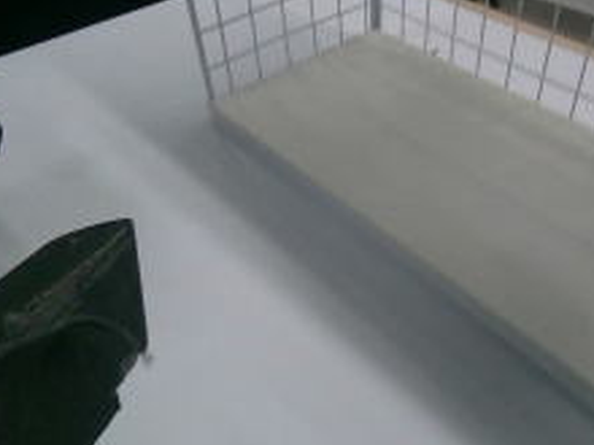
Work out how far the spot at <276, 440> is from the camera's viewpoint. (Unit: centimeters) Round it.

Roughly 24 cm from the viewpoint.

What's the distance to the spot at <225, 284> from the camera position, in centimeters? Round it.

It's 30 cm away.

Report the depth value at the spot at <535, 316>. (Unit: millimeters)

248 mm.

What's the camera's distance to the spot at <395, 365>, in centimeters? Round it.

The spot at <395, 365> sits about 26 cm away.

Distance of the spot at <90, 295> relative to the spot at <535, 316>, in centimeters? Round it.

Estimated: 22 cm.

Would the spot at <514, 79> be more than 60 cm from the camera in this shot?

No

